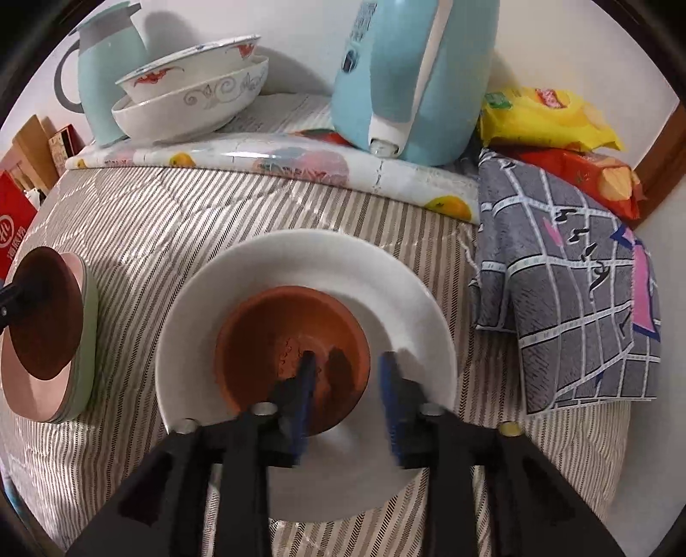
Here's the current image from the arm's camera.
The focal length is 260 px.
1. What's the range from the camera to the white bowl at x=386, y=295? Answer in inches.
4.7 in
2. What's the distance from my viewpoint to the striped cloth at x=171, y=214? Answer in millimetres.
185 mm
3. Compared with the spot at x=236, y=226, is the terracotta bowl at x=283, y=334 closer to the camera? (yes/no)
yes
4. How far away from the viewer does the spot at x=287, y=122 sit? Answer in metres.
0.247 m
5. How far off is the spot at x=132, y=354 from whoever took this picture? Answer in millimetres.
135 mm
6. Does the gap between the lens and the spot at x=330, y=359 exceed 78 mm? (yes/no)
yes
